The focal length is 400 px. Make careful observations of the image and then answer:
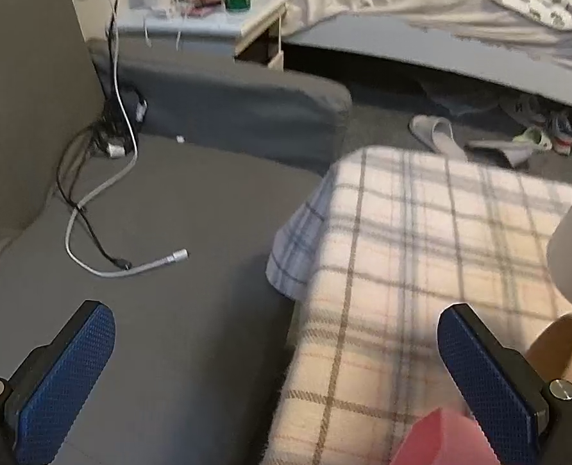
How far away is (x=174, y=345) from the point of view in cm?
46.3

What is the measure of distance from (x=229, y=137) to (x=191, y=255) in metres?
0.278

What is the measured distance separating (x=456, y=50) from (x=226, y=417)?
1298 mm

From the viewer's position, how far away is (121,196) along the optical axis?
637 mm

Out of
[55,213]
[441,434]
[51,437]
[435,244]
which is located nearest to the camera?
[51,437]

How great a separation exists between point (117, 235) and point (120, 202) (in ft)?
0.247

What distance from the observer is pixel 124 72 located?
0.706 meters

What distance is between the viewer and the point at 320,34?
126.3 centimetres

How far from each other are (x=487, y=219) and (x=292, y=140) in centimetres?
42.8

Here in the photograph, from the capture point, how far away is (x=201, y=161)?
2.337ft

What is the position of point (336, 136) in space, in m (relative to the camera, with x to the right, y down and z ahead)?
(0.091, -0.169, 0.682)

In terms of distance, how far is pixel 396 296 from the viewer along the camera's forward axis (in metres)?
0.290

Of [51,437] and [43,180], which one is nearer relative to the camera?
[51,437]

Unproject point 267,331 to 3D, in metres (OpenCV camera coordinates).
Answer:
(-0.022, 0.124, 0.486)

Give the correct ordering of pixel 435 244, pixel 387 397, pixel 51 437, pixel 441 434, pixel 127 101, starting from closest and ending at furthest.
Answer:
pixel 51 437
pixel 441 434
pixel 387 397
pixel 435 244
pixel 127 101

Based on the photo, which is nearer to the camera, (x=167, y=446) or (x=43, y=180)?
(x=167, y=446)

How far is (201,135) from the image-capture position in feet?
2.454

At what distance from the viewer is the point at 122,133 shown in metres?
0.730

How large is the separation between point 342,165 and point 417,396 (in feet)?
0.796

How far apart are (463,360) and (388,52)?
135.9cm

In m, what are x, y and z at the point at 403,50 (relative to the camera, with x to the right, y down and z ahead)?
(0.415, -0.620, 1.225)

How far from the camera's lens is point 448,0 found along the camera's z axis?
107.8cm

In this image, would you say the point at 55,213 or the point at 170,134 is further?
the point at 170,134
